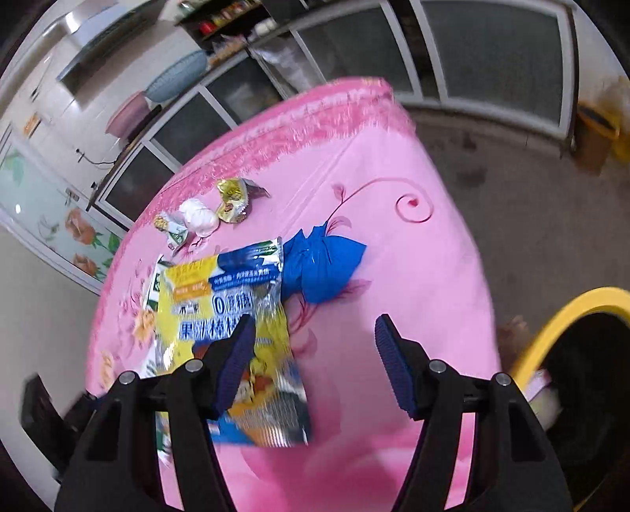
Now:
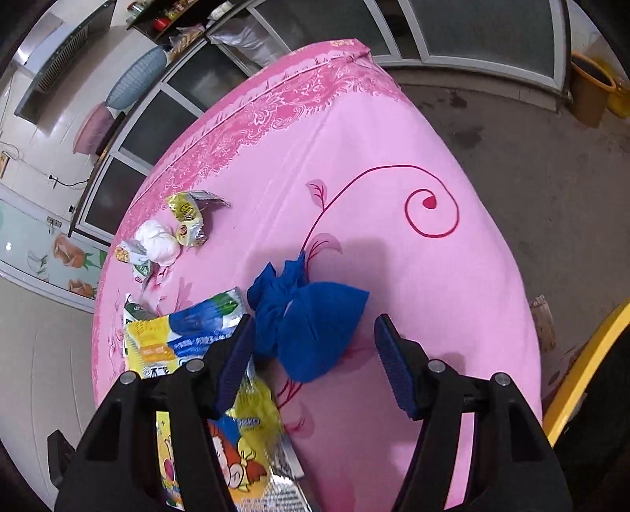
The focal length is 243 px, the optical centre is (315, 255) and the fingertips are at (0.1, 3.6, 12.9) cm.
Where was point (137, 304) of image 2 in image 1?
[170, 262]
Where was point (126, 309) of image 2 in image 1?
[160, 264]
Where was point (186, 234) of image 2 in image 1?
[231, 210]
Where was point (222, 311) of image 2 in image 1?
[264, 253]
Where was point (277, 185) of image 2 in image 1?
[309, 185]
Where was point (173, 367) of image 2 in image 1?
[205, 303]
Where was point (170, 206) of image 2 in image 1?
[218, 188]
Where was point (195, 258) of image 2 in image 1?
[232, 232]
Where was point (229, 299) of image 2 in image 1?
[270, 245]
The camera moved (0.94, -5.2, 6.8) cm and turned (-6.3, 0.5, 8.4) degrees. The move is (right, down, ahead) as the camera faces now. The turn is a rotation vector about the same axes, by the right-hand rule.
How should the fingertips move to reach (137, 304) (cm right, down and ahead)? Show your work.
Same point in image 1: (170, 262)
Lens distortion: too large to triangulate
Estimated depth ≈ 24.1 cm
Right of the camera ≈ -22.4 cm
Down from the camera ≈ 6.2 cm
Offset = (right, down, depth) - fingertips = (-22.4, 6.2, 24.1) - (0.1, 3.6, 12.9) = (-22.5, 2.6, 11.2) cm
Between the fingers? no
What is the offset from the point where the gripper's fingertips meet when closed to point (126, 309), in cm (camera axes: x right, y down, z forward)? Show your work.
Same point in image 1: (160, 264)
Lens distortion: too large to triangulate
Estimated depth ≈ 22.5 cm
Right of the camera ≈ -23.0 cm
Down from the camera ≈ 6.6 cm
Offset = (right, down, depth) - fingertips = (-23.0, 6.6, 22.5) - (0.1, 3.6, 12.9) = (-23.1, 3.0, 9.6) cm
Between the fingers? no
